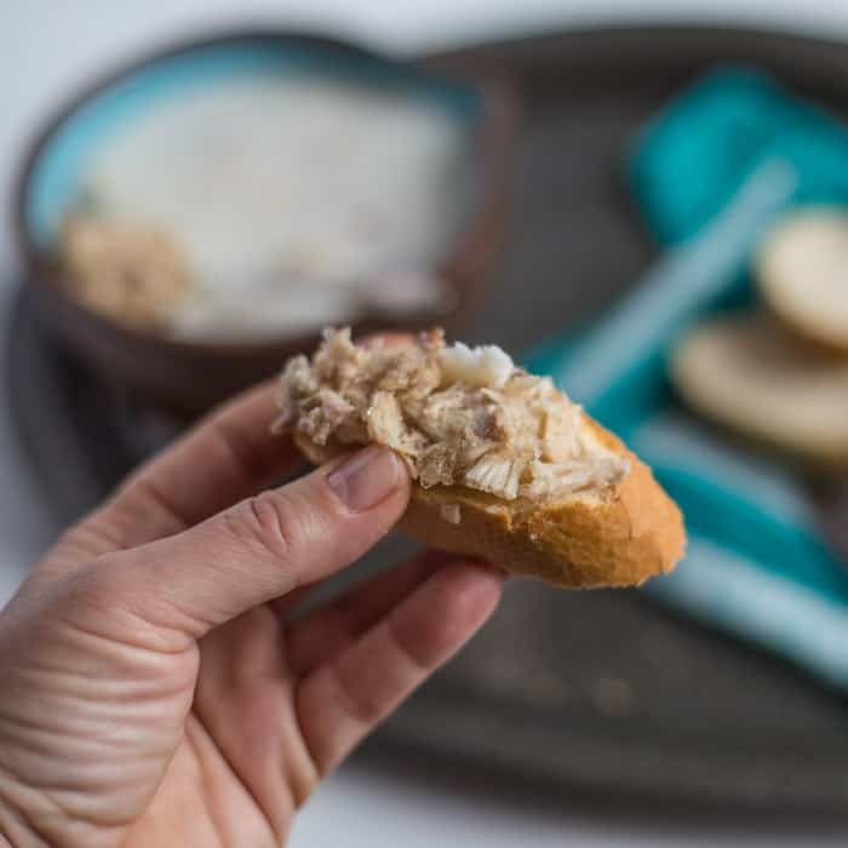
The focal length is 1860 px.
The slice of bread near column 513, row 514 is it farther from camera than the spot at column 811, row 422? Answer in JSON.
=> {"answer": false}
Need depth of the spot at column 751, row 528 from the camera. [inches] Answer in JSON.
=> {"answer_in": 17.9}
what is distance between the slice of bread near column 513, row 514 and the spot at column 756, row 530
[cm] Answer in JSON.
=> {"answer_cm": 14.7}
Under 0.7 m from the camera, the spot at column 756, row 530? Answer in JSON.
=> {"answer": true}
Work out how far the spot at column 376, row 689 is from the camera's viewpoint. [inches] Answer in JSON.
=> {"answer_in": 14.5}
